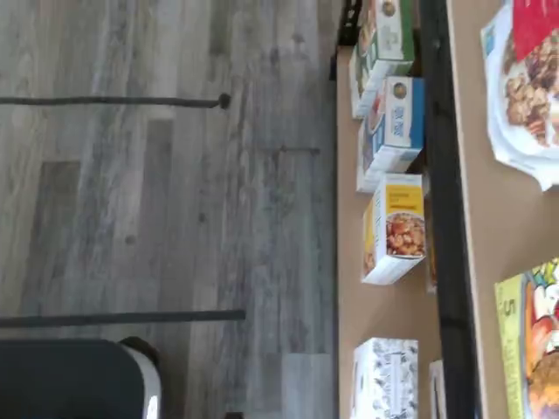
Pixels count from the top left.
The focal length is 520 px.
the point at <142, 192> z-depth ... 1080 mm
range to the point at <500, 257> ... 302 mm
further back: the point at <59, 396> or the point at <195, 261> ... the point at <195, 261>
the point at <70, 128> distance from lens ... 1128 mm
